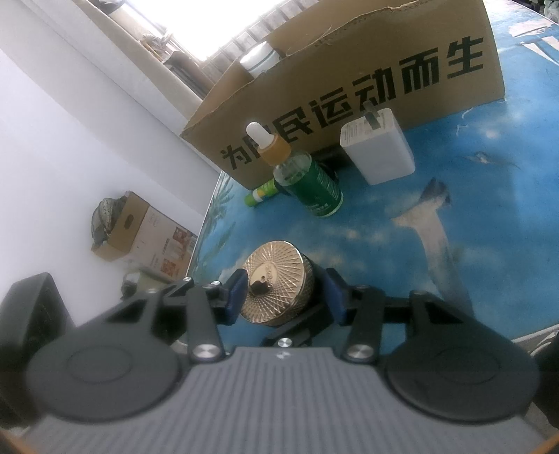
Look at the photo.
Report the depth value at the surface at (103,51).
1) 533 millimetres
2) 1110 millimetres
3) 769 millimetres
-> 3)
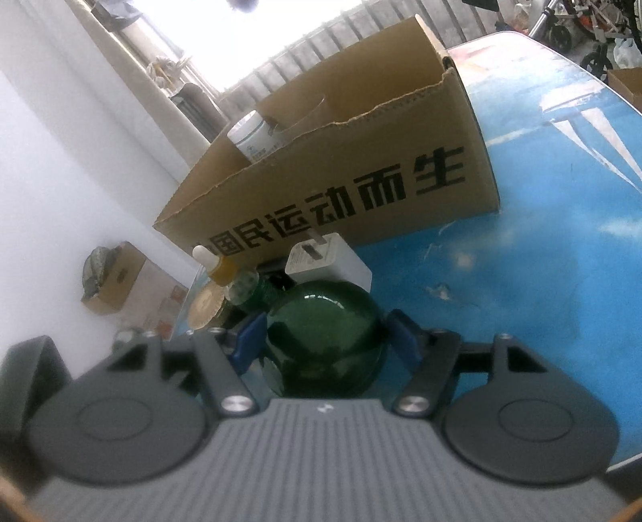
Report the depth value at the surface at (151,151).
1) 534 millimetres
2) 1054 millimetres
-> 2)
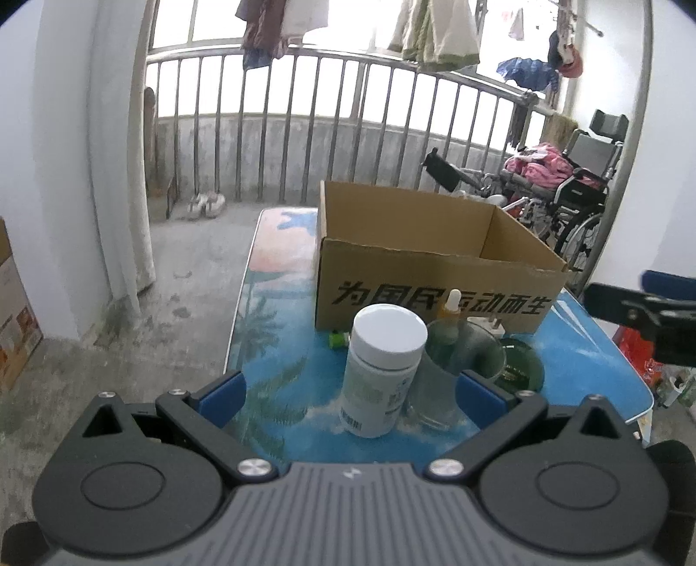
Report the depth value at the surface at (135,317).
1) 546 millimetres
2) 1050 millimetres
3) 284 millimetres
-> 2)
